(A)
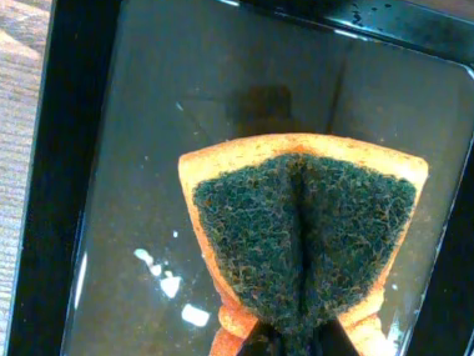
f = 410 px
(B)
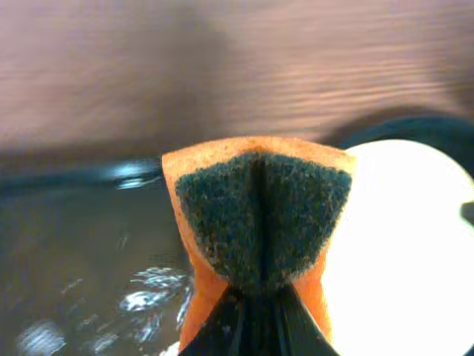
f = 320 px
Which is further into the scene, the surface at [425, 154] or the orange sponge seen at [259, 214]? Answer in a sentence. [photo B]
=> My answer is the surface at [425, 154].
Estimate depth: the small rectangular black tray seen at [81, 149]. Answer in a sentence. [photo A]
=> Its depth is about 0.182 metres.
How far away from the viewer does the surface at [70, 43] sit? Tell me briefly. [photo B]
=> Around 0.247 metres.
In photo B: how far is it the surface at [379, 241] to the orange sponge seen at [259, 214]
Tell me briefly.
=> Straight line: 0.205 metres.
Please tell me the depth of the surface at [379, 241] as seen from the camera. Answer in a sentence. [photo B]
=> Its depth is about 0.253 metres.
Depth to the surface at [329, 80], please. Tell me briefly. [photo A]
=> 0.182 metres, roughly.
